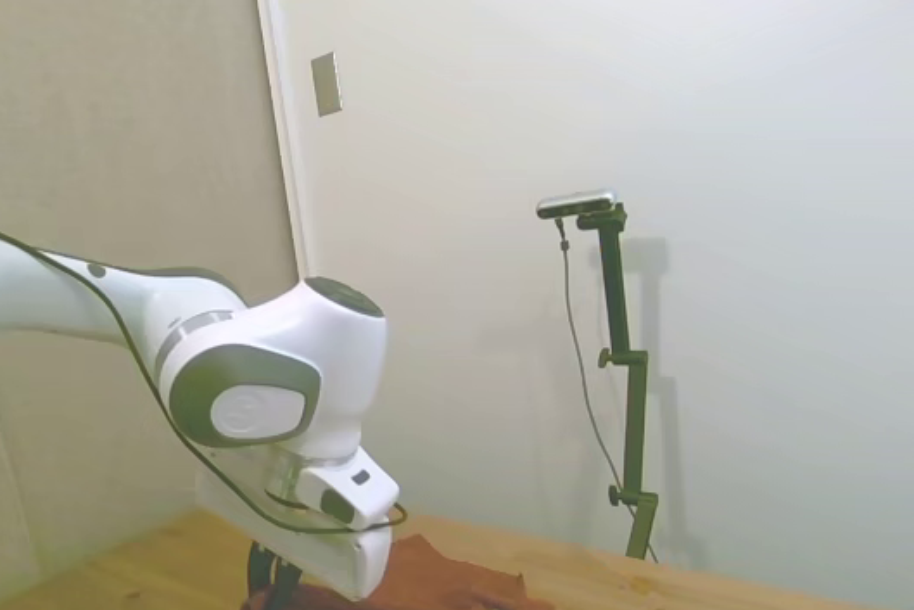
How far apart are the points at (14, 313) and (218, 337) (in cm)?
14.7
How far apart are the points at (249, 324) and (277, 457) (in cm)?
12.3
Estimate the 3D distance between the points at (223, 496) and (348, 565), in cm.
14.0
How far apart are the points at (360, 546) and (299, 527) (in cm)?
6.6
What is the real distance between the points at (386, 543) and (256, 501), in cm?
12.6
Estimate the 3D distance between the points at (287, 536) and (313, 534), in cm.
2.9
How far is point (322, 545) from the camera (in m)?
0.596
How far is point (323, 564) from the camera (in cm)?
60.1
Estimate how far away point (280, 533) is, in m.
0.617
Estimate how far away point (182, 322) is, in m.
0.510
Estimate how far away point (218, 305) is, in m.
0.525
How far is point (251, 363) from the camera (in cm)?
47.5
